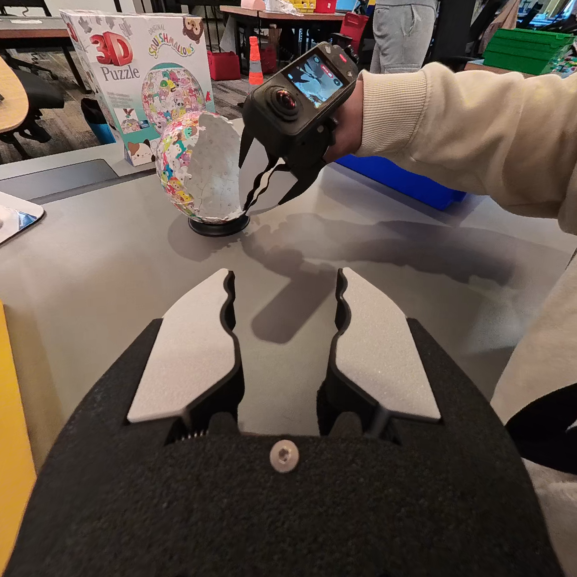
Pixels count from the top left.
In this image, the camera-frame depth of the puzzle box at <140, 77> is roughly 390 millimeters.
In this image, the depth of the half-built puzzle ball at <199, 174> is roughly 274 millimeters.
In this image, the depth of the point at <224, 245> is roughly 333 millimeters.
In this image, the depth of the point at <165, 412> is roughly 60 millimeters.
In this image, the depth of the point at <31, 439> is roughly 182 millimeters.
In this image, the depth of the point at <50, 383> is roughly 207 millimeters.
